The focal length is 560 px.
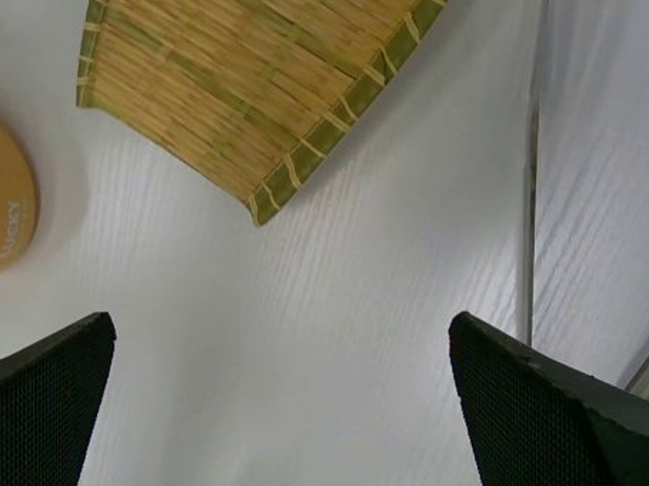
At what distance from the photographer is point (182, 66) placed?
284 millimetres

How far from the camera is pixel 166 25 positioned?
28.2cm

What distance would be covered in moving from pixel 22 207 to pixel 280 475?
23.1cm

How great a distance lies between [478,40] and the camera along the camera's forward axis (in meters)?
0.266

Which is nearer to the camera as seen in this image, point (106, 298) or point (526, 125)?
point (526, 125)

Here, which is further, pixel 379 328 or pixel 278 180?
pixel 379 328

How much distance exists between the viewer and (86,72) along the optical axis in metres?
0.287

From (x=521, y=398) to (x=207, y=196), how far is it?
0.242 meters

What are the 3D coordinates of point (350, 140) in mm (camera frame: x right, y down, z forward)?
(13, -53, 291)

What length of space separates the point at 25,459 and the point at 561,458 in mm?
92

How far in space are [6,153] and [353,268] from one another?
0.721 feet

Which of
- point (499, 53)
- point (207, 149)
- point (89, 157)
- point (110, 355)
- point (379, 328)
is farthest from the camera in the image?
point (89, 157)

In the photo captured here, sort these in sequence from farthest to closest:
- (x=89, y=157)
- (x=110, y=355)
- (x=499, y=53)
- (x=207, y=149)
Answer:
(x=89, y=157), (x=207, y=149), (x=499, y=53), (x=110, y=355)

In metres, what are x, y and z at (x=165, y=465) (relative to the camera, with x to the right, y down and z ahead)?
(-0.107, 0.150, 0.369)

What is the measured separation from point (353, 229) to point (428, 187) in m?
0.044

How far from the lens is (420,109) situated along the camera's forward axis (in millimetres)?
279

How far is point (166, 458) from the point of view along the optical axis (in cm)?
36.7

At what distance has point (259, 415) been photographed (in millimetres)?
341

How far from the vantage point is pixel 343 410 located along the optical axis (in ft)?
1.068

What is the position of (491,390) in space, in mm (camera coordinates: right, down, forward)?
(35, 32, 121)

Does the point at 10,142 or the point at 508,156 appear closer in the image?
the point at 508,156

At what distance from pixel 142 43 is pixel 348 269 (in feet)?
0.524

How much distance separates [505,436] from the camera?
11.3 cm
